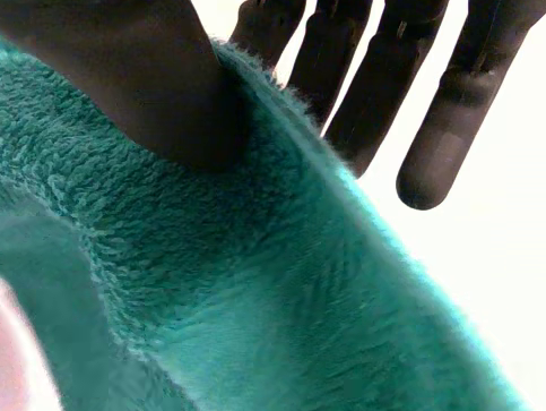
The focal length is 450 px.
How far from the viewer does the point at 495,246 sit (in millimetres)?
638

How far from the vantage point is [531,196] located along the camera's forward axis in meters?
0.61

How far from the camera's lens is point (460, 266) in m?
0.66

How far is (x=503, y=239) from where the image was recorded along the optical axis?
633 mm

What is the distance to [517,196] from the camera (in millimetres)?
616

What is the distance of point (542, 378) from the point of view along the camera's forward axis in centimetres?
66.0

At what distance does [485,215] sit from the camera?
63.5 centimetres

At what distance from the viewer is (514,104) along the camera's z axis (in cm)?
59.0
